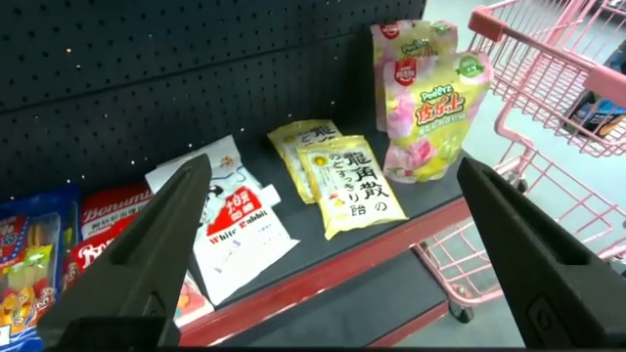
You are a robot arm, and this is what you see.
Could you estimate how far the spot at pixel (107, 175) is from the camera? About 527mm.
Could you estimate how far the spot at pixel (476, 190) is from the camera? About 116mm.
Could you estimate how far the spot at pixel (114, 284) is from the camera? About 72mm.
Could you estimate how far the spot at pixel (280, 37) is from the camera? About 511mm.
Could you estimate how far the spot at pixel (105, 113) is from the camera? About 462mm.
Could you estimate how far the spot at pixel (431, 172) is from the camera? About 544mm.
